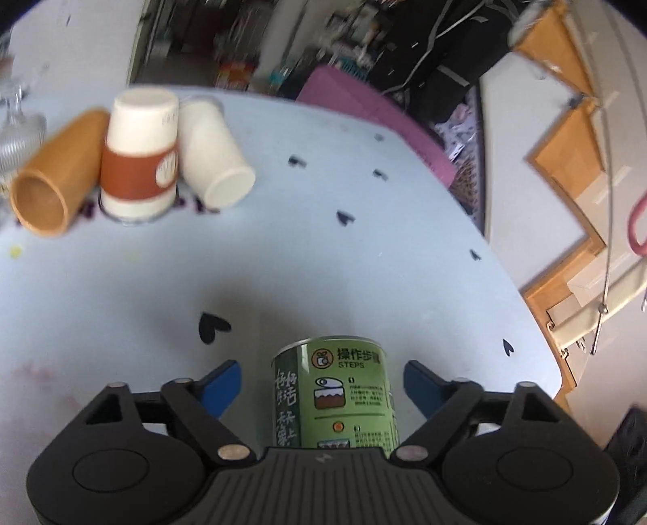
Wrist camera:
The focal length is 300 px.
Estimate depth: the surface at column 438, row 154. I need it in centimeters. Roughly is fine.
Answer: 68 centimeters
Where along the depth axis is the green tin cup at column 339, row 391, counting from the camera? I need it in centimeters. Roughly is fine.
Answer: 14 centimeters
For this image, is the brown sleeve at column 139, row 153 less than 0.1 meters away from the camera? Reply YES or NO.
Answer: NO
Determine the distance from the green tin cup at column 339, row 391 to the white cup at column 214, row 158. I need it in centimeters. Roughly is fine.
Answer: 22 centimeters
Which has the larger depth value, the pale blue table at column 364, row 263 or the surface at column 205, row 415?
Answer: the pale blue table at column 364, row 263
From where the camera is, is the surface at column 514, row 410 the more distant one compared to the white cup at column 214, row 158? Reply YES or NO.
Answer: NO
